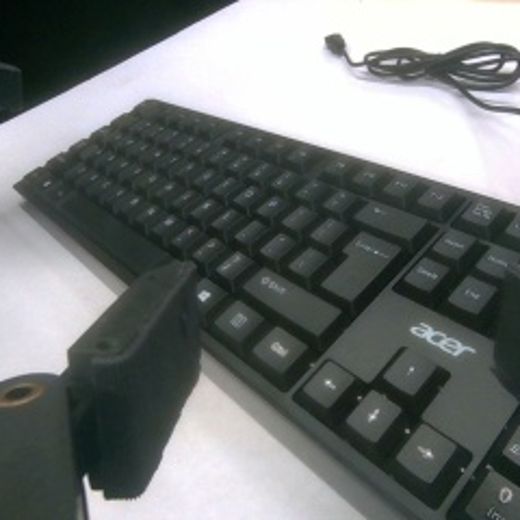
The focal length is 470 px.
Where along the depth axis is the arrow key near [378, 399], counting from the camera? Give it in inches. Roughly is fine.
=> 6 in
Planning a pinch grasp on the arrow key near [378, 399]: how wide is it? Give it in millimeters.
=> 17 mm
